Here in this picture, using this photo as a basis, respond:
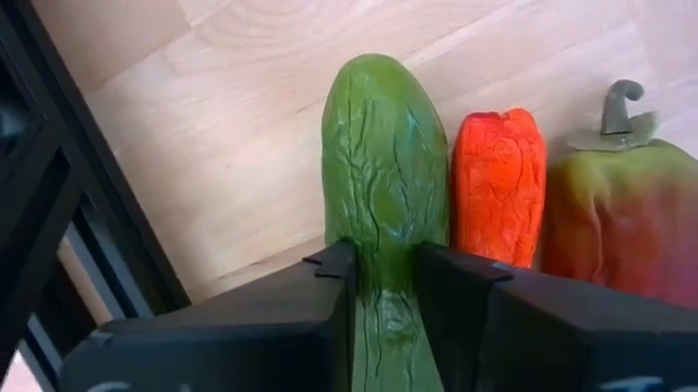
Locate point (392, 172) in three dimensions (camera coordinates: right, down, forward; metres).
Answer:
(0.011, -0.007, 0.093)

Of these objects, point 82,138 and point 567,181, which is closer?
point 567,181

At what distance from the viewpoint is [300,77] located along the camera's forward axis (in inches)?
5.03

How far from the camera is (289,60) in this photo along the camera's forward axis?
12.7 cm

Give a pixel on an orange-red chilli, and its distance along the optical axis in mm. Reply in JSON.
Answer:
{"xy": [496, 182], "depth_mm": 102}

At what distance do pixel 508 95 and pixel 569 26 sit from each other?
0.087ft

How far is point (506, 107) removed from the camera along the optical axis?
0.390ft

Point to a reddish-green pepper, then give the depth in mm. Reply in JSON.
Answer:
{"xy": [622, 207], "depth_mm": 102}

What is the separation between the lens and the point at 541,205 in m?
0.103

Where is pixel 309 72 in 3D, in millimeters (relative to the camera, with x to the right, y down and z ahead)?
(-15, -46, 127)

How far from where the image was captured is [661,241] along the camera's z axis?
3.96 inches

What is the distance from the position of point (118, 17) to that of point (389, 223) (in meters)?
0.131

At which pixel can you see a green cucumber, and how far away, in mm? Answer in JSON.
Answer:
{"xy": [384, 163], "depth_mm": 93}

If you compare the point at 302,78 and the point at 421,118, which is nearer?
the point at 421,118

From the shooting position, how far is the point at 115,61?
0.138 m

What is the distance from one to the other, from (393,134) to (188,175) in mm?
94

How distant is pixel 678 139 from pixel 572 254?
0.170 ft

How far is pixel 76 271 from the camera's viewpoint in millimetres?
146

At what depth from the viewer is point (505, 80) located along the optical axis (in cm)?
11.7
